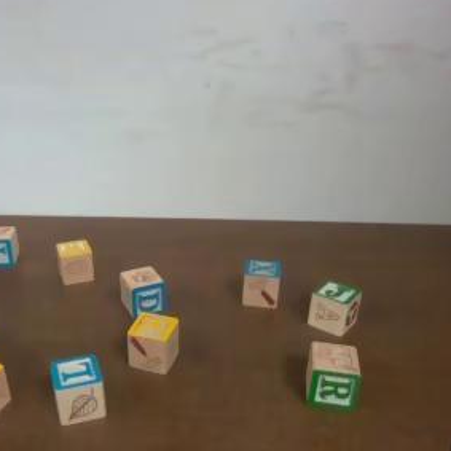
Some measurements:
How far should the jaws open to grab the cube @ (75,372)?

~3.1cm

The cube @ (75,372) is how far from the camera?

~33.4cm

